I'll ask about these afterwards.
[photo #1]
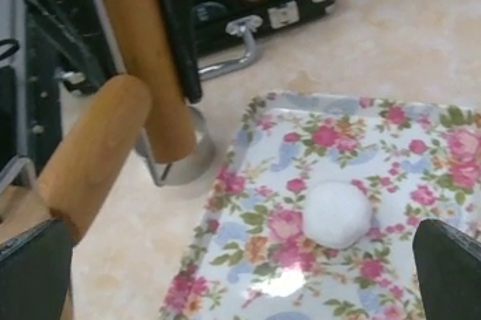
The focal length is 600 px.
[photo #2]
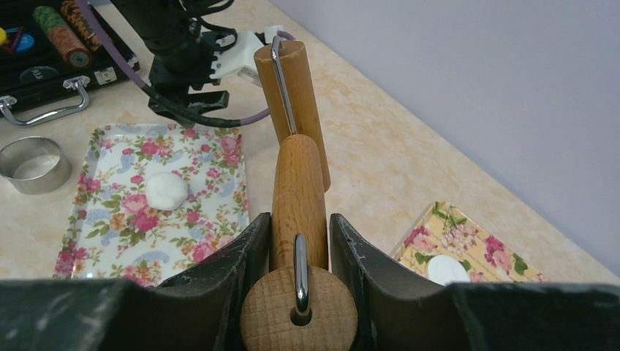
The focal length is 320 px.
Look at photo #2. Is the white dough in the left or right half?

left

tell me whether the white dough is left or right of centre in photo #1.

right

